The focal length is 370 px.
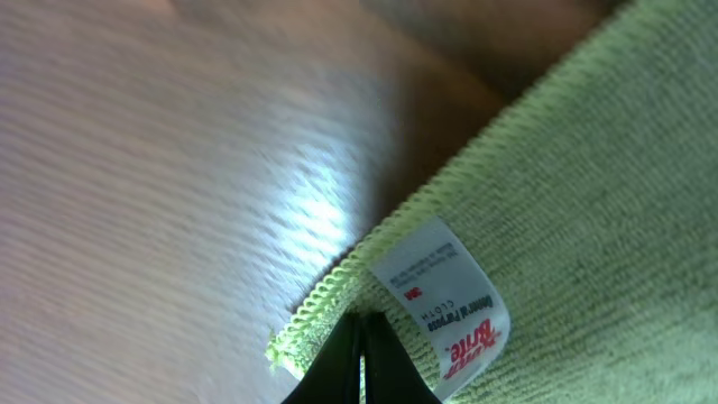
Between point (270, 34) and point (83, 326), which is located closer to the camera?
point (270, 34)

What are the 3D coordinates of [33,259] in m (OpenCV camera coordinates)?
(-0.097, 0.017, 0.106)

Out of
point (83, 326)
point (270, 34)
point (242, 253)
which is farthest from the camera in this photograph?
point (83, 326)

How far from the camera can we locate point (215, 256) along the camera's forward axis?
0.302ft

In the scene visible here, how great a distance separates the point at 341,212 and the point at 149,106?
4.8 cm

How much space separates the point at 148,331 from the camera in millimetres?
107

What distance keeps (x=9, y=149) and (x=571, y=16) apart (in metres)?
0.131

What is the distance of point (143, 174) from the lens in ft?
0.284

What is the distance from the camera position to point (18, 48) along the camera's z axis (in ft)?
0.265

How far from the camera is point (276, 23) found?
0.069m

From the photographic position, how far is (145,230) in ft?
0.304

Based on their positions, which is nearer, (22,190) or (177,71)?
(177,71)

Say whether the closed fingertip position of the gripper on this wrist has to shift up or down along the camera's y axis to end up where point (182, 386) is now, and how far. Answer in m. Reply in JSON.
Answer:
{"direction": "down", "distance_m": 0.024}

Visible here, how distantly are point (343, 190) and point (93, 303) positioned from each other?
88 millimetres

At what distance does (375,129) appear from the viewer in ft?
0.240

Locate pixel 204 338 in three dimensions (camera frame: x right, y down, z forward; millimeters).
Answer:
(-45, 39, 103)

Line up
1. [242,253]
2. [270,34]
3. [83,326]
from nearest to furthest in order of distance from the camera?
[270,34] < [242,253] < [83,326]

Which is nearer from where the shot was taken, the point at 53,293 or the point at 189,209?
the point at 189,209

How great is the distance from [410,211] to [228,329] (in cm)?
6.1

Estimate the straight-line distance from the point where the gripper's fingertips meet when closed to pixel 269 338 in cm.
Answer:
2.5

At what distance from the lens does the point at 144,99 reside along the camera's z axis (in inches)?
3.11

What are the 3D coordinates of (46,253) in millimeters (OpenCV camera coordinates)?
(-91, 14, 103)

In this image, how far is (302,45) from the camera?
6.9 cm

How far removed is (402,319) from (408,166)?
3.9 centimetres

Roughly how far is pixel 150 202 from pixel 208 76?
36 millimetres

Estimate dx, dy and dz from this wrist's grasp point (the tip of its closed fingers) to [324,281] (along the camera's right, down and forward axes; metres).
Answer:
(-0.008, -0.015, -0.006)

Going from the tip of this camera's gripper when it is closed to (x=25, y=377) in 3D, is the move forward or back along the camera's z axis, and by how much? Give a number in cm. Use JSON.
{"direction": "forward", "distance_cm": 3.8}
